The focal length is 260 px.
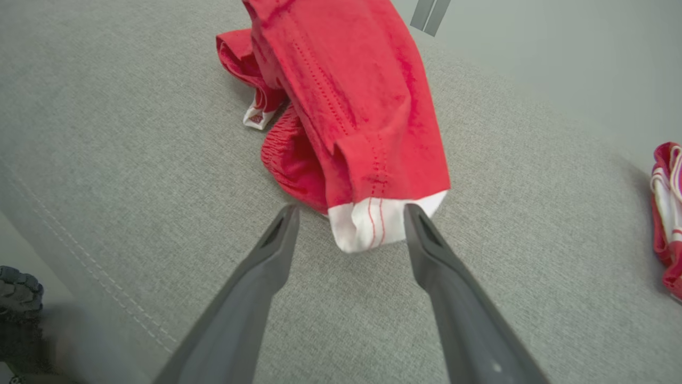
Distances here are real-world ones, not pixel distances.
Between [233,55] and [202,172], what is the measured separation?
9.0 cm

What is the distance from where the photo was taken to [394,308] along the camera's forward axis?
0.150 m

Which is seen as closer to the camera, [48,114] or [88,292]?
[88,292]

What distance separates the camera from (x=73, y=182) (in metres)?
0.167

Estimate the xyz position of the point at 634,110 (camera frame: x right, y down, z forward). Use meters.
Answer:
(0.642, -0.179, 0.542)

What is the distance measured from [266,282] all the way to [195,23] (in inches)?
11.95

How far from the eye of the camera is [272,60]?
0.150 meters

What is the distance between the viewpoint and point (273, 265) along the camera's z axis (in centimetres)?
8.0

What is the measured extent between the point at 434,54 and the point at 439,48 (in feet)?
0.101

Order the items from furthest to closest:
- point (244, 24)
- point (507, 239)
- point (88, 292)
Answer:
point (244, 24) → point (507, 239) → point (88, 292)

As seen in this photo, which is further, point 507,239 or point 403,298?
point 507,239

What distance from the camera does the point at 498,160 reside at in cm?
22.6

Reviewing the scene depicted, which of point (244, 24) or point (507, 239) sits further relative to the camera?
point (244, 24)

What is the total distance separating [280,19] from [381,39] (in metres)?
0.057

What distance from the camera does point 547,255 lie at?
18.3 centimetres

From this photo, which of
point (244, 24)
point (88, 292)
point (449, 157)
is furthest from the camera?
point (244, 24)

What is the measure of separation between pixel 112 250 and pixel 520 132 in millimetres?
345

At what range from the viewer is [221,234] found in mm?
160

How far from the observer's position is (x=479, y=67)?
34.5cm

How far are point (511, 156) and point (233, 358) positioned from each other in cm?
25.8

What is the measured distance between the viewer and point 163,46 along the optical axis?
0.238m

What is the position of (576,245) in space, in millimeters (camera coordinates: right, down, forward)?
(177, 40, 192)

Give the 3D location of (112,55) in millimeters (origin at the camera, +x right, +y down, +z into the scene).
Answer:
(-202, -122, 225)
